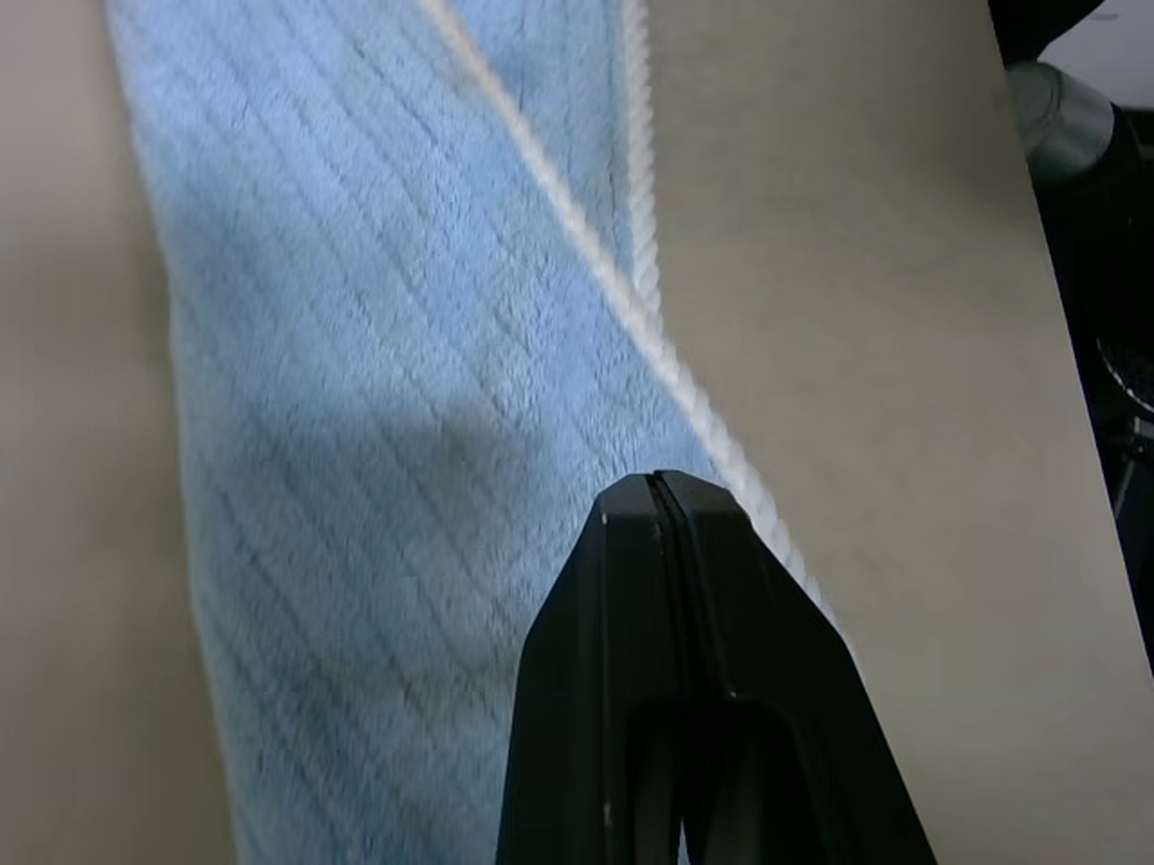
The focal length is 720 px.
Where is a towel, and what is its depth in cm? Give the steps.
Location: (419, 386)
Edges: (181, 447), (686, 376)
Size in the image = sqrt((686 - 181)**2 + (447 - 376)**2) = 510 px
Actual size ~ 10.8 cm
Distance from the camera = focal length * actual size / size in the image = 720 * 10.8 / 510 = 15.2 cm
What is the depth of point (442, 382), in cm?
14.7
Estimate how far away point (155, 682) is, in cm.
12.9
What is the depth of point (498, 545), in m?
0.14
